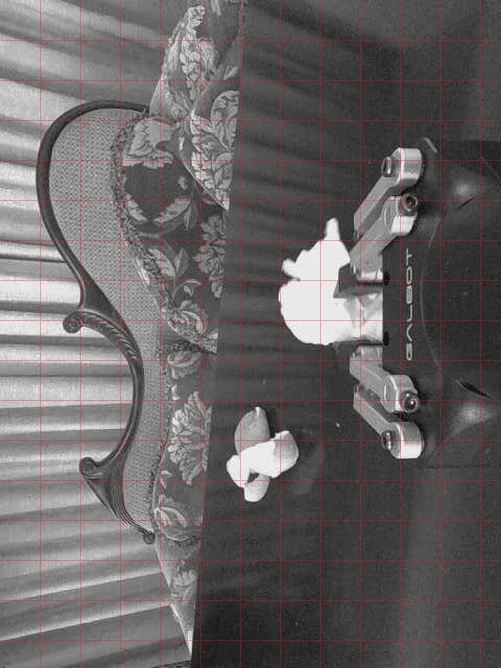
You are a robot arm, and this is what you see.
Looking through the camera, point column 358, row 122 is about 260 millimeters away.
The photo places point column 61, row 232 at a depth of 1454 millimeters.
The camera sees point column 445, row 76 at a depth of 203 millimeters.
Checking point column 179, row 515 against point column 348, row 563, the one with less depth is point column 348, row 563.
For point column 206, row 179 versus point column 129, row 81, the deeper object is point column 129, row 81.
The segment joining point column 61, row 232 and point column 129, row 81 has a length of 1012 millimeters.
